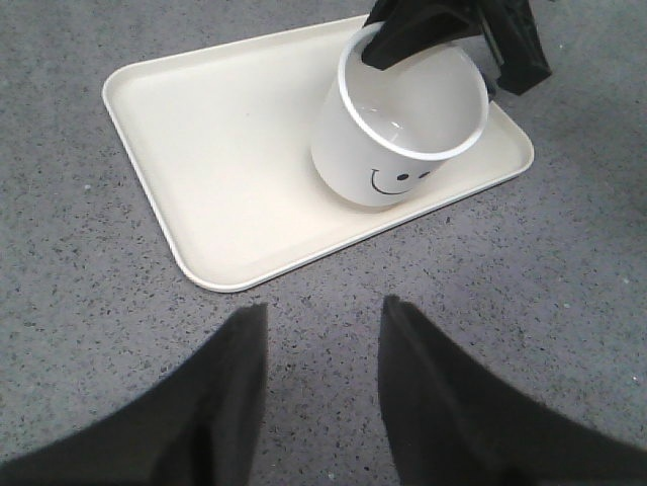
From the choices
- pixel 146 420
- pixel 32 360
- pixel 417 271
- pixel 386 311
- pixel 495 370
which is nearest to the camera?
pixel 146 420

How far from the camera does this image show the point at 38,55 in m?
0.407

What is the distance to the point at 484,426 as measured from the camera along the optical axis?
0.068 m

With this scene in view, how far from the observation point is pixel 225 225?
1.113 ft

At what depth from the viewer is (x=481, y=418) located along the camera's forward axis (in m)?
0.070

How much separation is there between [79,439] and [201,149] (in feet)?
1.068

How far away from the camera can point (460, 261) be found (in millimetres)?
355

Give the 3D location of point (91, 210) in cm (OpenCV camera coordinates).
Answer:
(-15.5, -0.7, 33.3)

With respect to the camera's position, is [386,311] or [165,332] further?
[165,332]

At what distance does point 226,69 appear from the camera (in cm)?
42.7

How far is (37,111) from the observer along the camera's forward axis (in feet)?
1.225

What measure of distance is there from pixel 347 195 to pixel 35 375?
0.209m

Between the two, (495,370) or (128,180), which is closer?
(495,370)

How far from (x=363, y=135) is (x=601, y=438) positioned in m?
0.225

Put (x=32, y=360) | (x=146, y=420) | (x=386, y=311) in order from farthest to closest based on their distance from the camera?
(x=32, y=360), (x=386, y=311), (x=146, y=420)

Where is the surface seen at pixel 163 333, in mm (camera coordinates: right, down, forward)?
(-95, 67, 294)

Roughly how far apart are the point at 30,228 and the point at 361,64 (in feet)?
0.774

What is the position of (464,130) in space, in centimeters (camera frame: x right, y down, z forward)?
(8.7, -5.6, 30.9)

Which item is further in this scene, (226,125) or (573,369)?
(226,125)

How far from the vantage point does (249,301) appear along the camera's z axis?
12.42 inches

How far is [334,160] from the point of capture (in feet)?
1.031

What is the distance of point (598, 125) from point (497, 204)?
15.9 cm

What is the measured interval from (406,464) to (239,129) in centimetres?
33.1
